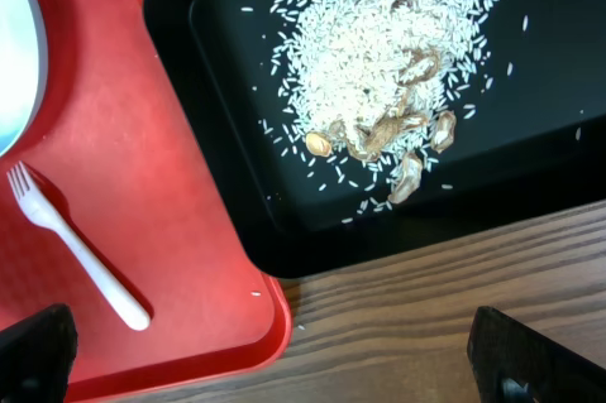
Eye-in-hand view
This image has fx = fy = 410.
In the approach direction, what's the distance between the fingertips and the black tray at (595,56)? 149 mm
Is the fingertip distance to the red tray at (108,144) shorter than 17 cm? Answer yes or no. no
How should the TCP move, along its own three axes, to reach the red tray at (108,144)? 115 mm left, then 28 mm down, then 195 mm forward
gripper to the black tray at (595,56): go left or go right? right
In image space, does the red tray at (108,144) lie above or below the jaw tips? above
